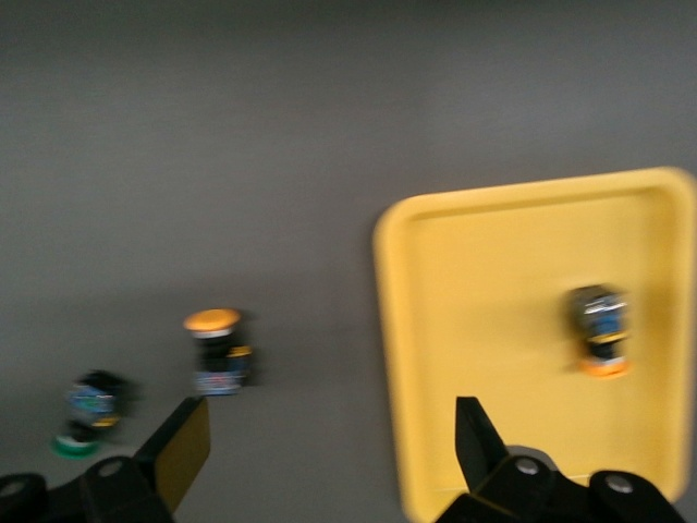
The distance from the camera to the spot at x=379, y=186 is 37.5 cm.
The estimated distance from the spot at x=274, y=218 to the spot at x=454, y=191 is 16.0 cm.
From the lens, the spot at x=274, y=218 is about 38.4 cm away.
